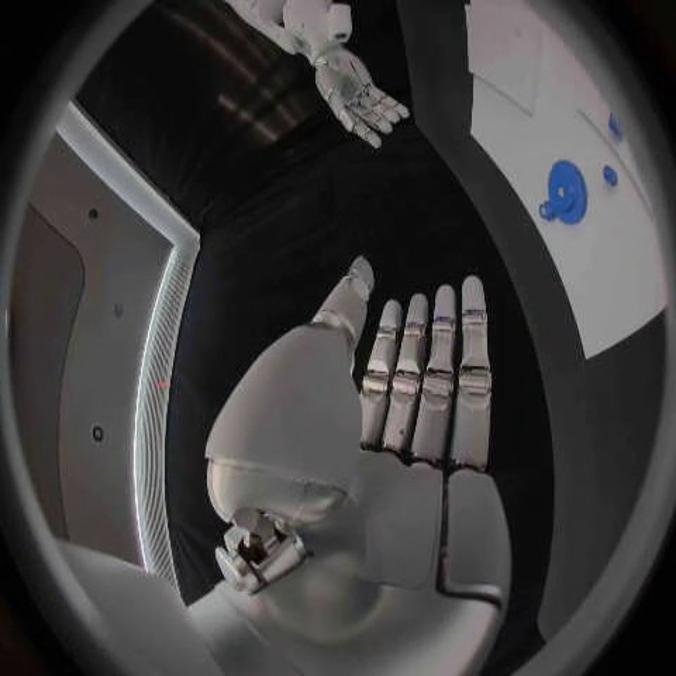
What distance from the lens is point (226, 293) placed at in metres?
1.070

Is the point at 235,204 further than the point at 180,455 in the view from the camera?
Yes

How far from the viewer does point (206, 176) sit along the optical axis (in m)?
1.062

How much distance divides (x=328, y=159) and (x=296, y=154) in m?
0.346

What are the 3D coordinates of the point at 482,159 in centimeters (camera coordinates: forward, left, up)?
(22.5, -25.0, 25.2)

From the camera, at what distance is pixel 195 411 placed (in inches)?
36.59

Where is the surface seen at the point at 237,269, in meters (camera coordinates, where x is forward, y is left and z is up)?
(1.088, 0.658, 0.350)

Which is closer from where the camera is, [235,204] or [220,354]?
[220,354]

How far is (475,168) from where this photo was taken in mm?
254

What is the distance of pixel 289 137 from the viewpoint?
1.048 m

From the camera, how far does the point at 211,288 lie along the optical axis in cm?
114.1

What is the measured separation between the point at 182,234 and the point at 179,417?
114.3cm

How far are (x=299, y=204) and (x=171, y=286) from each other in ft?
3.560

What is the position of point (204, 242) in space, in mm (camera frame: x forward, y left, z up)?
(1358, 1194, 672)

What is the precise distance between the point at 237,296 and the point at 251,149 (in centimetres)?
89.2

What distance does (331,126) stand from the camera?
1.030m

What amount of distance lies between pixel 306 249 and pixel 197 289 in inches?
38.26

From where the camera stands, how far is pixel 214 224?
1379 millimetres

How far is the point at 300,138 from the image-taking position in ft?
3.522

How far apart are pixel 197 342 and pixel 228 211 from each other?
3.064ft
